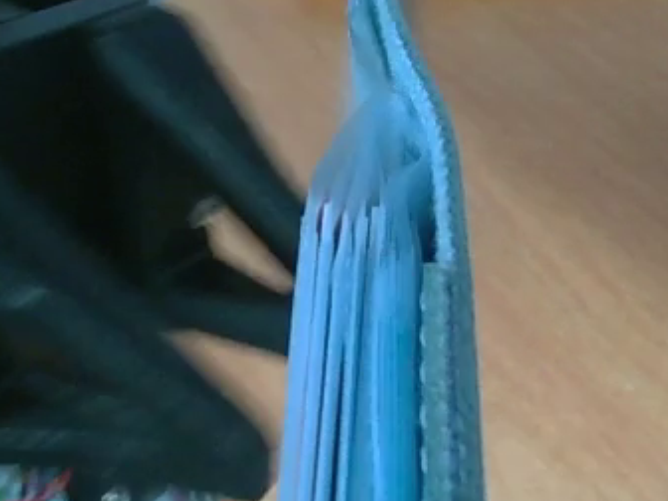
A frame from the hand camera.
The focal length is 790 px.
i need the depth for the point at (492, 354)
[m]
0.365m, roughly.
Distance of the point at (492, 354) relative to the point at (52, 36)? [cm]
26.8cm or so.
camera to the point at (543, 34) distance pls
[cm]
Maybe 41.7cm.
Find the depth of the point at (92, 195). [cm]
Its depth is about 16.4cm.
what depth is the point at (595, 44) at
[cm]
39.9cm, roughly.
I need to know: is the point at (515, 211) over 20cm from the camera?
yes
